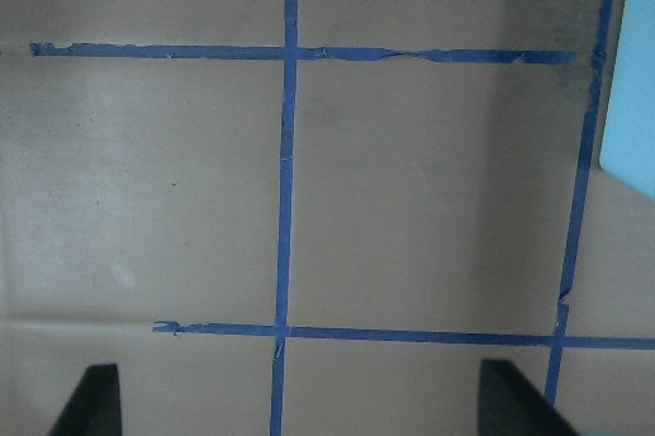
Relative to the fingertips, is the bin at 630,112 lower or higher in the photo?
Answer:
higher
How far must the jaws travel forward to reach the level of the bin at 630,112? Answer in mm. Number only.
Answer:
273
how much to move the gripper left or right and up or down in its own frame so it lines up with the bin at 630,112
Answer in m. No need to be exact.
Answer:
0.26 to the right / 0.07 up
